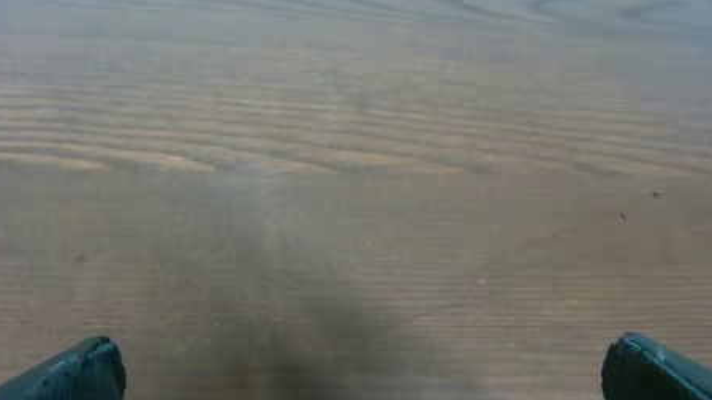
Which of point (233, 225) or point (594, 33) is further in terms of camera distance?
point (594, 33)

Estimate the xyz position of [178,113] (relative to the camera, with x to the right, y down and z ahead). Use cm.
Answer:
(-12.0, -5.9, 34.6)

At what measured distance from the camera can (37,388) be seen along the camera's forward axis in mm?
73

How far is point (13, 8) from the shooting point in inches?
16.24

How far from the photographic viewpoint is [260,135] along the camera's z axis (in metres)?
0.340

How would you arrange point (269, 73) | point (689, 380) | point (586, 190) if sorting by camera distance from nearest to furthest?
point (689, 380), point (586, 190), point (269, 73)

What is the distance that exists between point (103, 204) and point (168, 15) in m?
0.215

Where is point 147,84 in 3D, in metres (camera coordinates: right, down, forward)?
(-0.148, -0.082, 0.364)

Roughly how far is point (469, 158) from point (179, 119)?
0.196 m

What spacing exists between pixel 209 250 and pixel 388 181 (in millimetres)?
116

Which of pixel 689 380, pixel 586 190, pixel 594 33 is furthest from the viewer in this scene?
pixel 594 33

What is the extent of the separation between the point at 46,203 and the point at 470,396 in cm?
24.4

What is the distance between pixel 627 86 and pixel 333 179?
0.934 ft

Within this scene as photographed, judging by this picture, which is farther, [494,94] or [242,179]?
[494,94]

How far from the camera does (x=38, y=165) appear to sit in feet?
0.992

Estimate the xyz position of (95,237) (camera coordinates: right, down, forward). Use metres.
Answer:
(-0.137, 0.020, 0.272)

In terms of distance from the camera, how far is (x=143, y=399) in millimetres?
221

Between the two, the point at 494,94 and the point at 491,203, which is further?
the point at 494,94

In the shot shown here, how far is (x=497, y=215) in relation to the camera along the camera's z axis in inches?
12.33

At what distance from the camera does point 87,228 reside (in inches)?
10.86

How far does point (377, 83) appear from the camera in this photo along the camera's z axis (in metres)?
0.396

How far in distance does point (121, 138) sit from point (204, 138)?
0.051 metres

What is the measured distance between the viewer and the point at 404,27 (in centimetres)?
45.9
